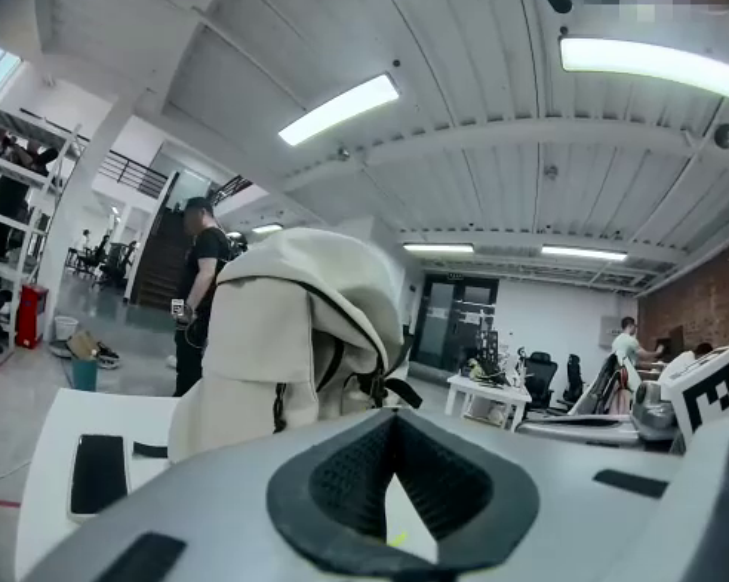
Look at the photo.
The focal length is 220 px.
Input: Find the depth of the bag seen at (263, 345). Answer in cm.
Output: 23 centimeters
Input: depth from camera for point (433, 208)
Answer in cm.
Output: 309 centimeters
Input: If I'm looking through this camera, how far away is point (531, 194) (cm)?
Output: 207 centimeters
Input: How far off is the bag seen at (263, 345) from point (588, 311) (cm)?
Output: 533 centimeters
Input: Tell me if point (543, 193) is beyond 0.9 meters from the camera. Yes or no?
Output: yes
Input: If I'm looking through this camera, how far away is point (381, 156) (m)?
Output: 2.13 meters
